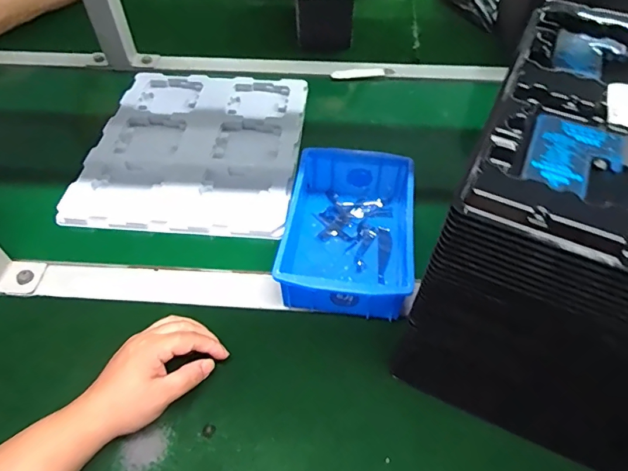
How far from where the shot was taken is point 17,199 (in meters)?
0.663

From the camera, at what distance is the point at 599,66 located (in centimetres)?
34.9

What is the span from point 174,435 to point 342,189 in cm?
33.3

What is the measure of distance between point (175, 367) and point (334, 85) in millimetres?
538

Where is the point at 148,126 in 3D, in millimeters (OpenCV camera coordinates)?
(-248, -163, 675)

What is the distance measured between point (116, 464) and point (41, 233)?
430 millimetres

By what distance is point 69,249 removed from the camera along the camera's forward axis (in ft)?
2.233

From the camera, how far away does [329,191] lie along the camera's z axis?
0.574 m

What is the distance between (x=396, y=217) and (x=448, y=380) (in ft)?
0.745

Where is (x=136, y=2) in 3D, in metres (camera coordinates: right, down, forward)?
(-0.375, -0.492, 0.952)

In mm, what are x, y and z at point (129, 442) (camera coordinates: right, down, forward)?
(-161, 180, 392)

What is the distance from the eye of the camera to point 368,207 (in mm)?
559

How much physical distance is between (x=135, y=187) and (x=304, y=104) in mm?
285

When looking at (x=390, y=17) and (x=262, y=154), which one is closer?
(x=262, y=154)

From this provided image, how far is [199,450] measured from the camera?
38.7 cm

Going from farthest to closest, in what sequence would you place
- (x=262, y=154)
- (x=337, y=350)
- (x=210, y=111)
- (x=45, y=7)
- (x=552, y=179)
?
(x=45, y=7) > (x=210, y=111) > (x=262, y=154) > (x=337, y=350) > (x=552, y=179)

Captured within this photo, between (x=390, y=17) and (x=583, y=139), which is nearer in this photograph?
(x=583, y=139)

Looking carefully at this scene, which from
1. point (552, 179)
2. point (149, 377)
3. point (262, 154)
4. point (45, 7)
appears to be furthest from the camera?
point (45, 7)

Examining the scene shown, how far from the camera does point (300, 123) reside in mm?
671

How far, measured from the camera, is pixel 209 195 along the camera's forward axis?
1.907 ft

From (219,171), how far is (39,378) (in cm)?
31.2

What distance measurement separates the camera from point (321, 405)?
41.3 cm

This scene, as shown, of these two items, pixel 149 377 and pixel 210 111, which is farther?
pixel 210 111
